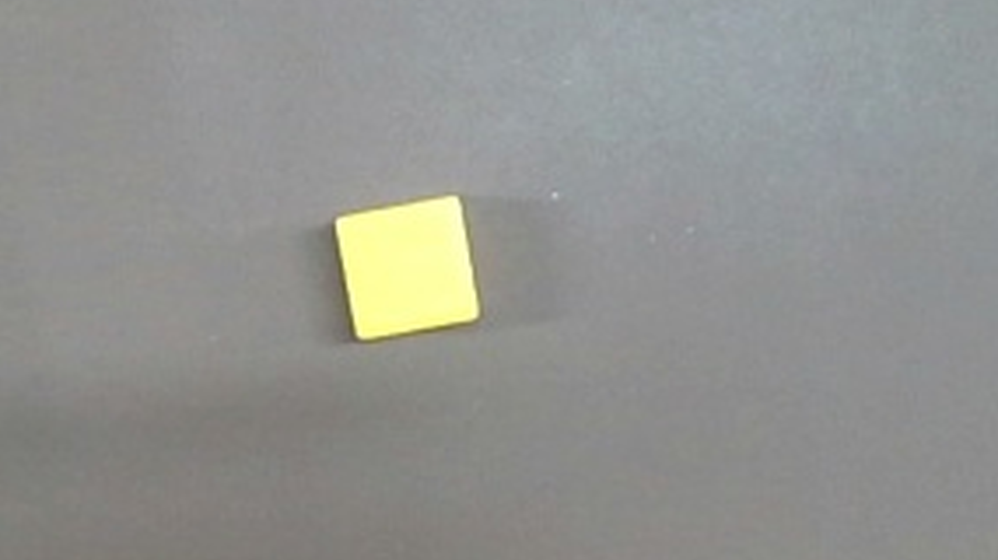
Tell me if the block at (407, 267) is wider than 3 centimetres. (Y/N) Y
